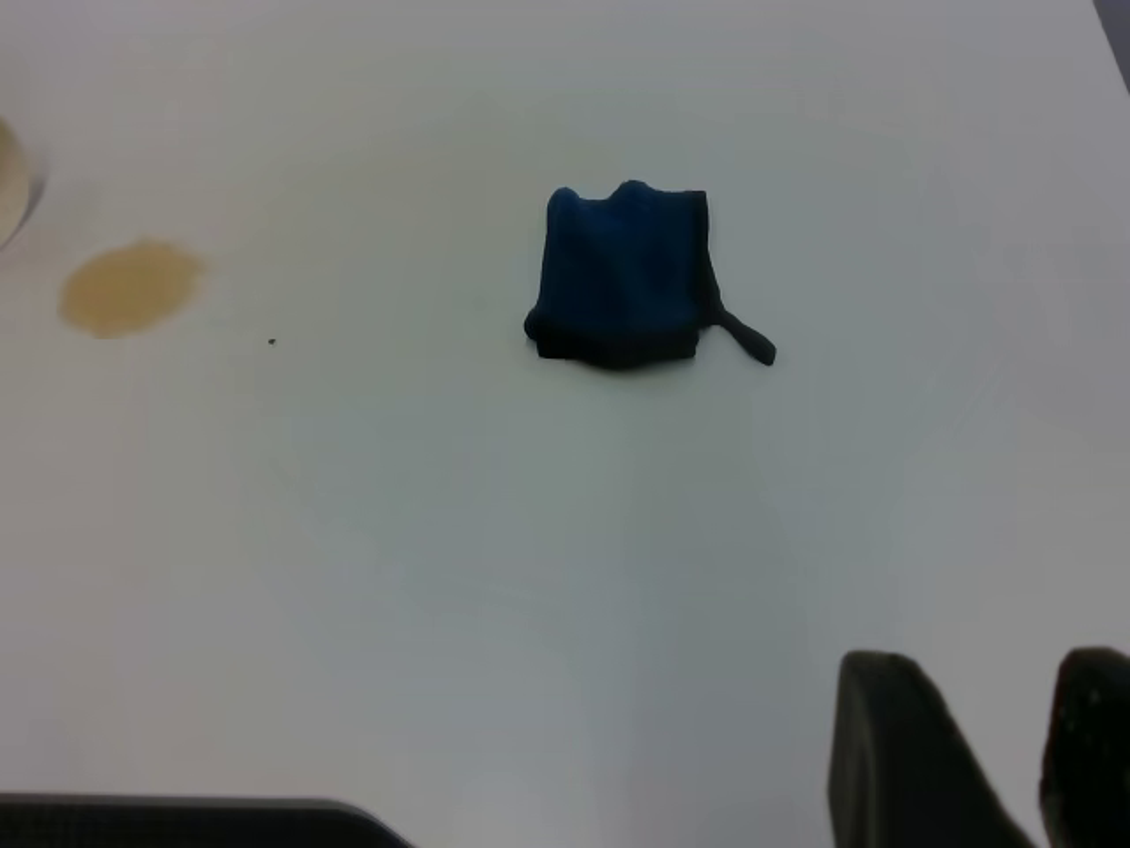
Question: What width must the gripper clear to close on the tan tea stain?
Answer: 8.1 cm

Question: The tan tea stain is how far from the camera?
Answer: 61.4 cm

